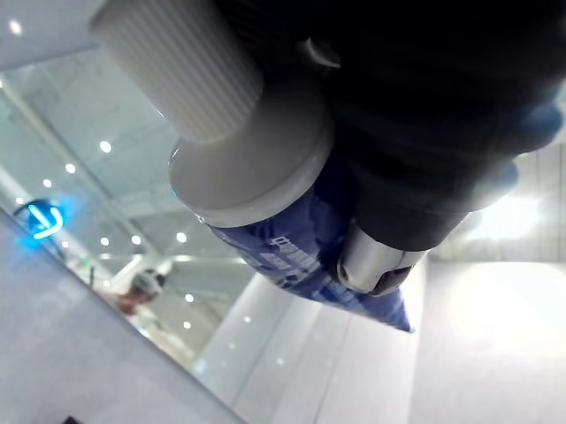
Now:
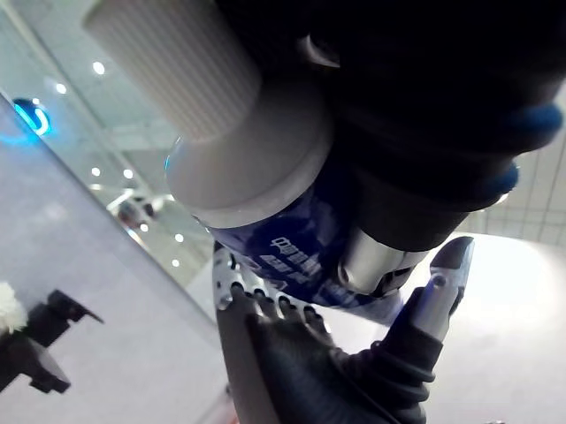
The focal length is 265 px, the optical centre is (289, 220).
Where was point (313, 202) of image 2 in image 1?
on the gripper
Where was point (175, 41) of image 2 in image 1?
on the gripper
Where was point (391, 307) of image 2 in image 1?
on the gripper
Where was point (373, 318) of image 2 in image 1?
on the gripper
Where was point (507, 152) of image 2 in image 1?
on the gripper
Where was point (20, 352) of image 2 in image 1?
out of view
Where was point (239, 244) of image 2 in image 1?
on the gripper
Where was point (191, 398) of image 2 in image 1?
out of view
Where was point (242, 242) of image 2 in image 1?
on the gripper
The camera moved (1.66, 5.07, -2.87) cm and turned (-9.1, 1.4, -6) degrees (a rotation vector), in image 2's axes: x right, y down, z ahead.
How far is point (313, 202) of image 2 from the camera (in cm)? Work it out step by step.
Same point in image 1: it moves with the camera, so can't triangulate
Estimated depth ≈ 6.7 cm
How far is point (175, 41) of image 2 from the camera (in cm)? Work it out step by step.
Same point in image 1: it moves with the camera, so can't triangulate
Estimated depth ≈ 4.8 cm
